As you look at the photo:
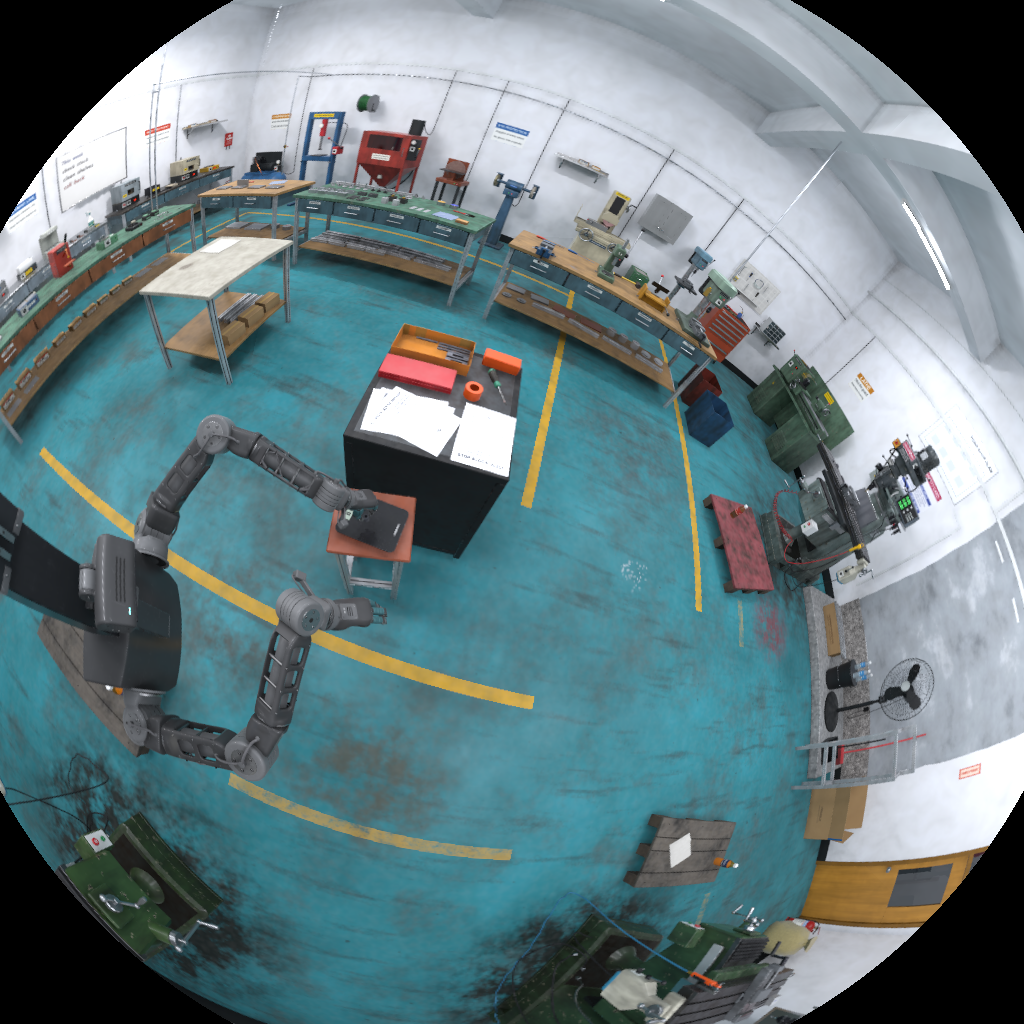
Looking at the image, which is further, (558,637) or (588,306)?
(588,306)

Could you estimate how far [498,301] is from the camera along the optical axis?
2.938 metres

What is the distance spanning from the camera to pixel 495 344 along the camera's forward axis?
2918 mm

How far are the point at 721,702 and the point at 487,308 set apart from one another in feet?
12.898

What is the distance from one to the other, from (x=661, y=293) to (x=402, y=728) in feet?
21.020

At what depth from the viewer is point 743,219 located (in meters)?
3.120

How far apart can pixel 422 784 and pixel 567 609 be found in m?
1.242

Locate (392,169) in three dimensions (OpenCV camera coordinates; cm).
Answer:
(-170.7, -489.1, 309.3)

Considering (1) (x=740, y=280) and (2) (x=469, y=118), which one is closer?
(2) (x=469, y=118)

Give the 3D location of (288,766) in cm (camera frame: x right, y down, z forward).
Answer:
(-101.4, 115.5, 106.7)

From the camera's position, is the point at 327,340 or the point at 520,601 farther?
the point at 327,340

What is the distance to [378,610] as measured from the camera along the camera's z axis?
72.0cm

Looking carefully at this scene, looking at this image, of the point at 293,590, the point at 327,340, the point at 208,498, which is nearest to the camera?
the point at 293,590

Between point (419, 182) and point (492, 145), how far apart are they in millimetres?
1328

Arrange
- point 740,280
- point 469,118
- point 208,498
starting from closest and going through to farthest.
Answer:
point 208,498
point 469,118
point 740,280

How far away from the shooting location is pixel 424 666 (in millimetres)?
1547

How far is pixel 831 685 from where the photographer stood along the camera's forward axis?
2340 mm

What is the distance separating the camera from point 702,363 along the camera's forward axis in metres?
2.887

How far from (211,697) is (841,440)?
6.857 m

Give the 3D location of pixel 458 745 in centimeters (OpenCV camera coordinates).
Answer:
(-25.6, 111.6, 141.1)

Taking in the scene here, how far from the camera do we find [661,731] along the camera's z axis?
1772 millimetres

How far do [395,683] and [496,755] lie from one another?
0.613m

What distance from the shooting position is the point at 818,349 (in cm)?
422.8
